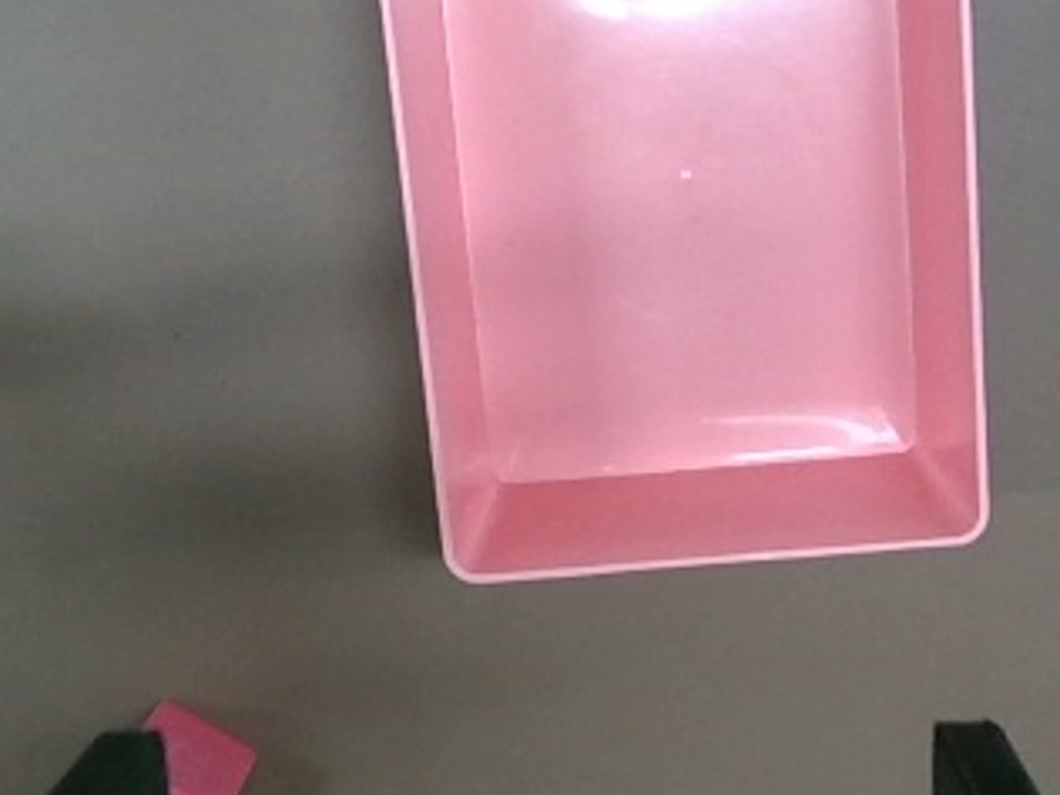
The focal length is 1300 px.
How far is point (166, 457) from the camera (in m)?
0.669
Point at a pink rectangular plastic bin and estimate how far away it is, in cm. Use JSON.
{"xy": [679, 45], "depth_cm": 62.8}
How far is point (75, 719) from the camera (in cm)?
69.7
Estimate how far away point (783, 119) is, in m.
0.634
